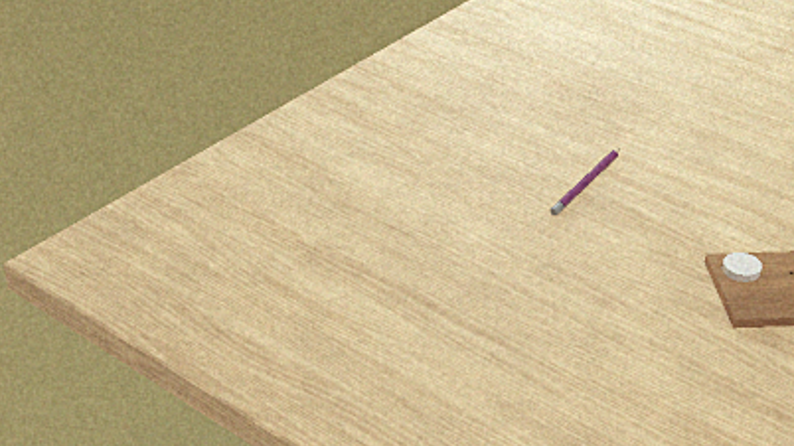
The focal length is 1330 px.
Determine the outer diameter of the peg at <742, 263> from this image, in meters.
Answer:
0.031
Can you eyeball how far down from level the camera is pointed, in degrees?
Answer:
36
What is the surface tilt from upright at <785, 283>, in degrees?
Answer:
90
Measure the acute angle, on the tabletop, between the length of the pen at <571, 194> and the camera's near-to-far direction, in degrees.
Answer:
33
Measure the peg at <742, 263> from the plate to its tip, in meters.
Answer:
0.007
